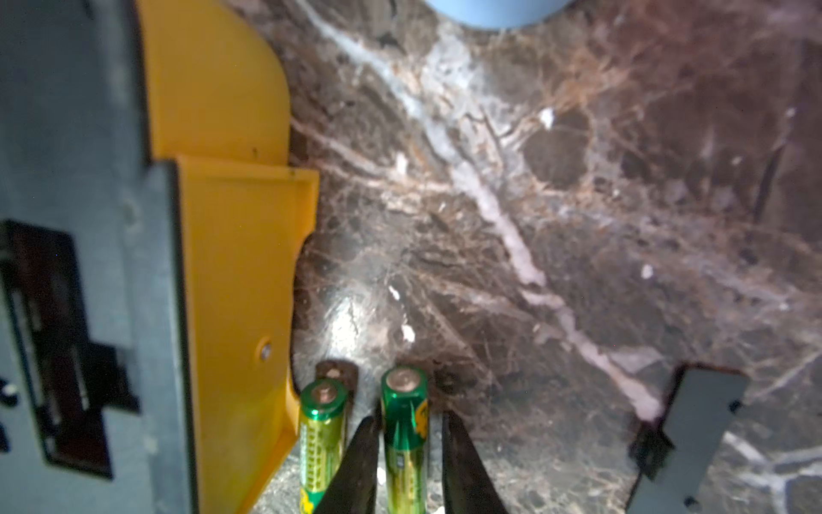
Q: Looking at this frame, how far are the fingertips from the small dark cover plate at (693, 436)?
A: 8.6 cm
